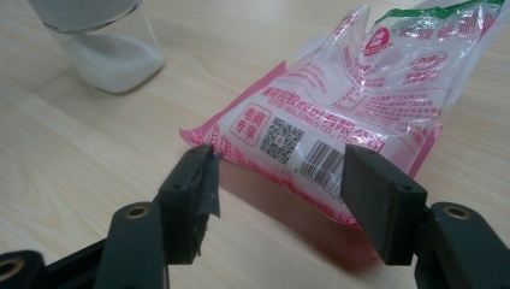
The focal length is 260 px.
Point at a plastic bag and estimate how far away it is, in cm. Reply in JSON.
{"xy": [367, 93], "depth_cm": 16.9}
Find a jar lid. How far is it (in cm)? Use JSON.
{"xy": [71, 15], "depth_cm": 19.5}
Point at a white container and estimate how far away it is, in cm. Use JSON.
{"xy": [101, 31], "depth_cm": 21.3}
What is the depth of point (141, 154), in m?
0.208
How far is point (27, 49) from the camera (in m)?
0.337
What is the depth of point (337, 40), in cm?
17.9
